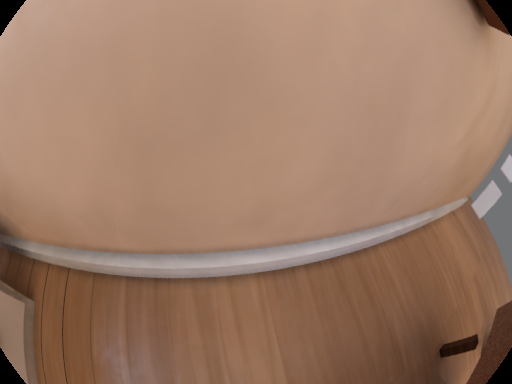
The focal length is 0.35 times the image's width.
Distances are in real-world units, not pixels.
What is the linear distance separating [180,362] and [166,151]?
0.503 m

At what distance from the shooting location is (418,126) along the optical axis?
233mm

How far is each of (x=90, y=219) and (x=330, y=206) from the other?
1.706 feet

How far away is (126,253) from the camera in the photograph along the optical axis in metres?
0.383

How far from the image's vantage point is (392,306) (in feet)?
1.416

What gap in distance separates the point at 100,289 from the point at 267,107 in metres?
0.661

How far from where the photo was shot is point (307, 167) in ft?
0.883

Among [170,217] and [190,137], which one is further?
[170,217]

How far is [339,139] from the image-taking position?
0.777ft

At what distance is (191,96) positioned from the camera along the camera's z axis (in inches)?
6.29

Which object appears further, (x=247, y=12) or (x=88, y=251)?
(x=88, y=251)

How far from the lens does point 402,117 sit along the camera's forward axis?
0.215 metres

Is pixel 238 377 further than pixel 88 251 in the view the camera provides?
No

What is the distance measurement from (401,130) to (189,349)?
68.0 cm

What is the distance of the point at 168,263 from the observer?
395 millimetres

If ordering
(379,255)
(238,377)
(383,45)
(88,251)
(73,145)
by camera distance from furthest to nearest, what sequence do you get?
(379,255), (88,251), (238,377), (73,145), (383,45)

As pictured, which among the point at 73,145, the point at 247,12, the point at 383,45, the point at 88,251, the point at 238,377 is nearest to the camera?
the point at 247,12

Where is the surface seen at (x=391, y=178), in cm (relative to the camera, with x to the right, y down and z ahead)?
(32.1, -3.2, 34.3)

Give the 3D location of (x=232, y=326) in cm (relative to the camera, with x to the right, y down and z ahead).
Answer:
(-6.2, 35.8, 38.4)

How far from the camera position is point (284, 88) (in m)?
0.171

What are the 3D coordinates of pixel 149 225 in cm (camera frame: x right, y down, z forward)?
(-20.9, 6.6, 30.7)

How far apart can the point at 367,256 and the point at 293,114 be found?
64.0cm

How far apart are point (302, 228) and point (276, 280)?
0.645 ft
